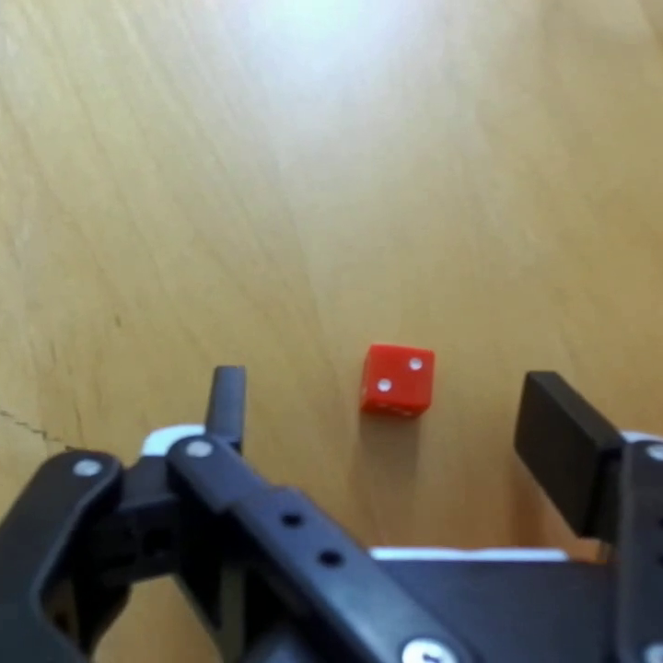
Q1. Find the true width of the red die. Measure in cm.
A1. 1.6 centimetres

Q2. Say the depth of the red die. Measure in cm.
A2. Somewhere near 16.4 centimetres.

